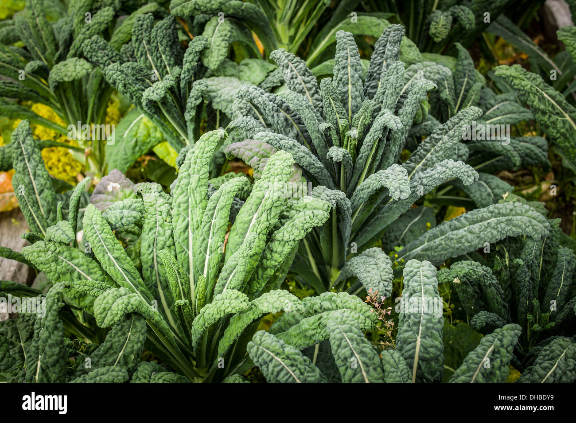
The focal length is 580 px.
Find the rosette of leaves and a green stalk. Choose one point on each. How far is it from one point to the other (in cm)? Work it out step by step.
Rosette of leaves: at (366, 163), depth ≈ 109.7 cm
Green stalk: at (334, 248), depth ≈ 110.7 cm
Gap across the image ≈ 17.4 cm
Depth gap = 110.7 - 109.7 = 1.0 cm
Distance = √(gap across the image² + depth gap²) = √(17.4² + 1.0²) = 17.4 cm
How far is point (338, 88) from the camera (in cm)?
114.2
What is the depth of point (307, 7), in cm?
138.0
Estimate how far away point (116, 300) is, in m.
0.88
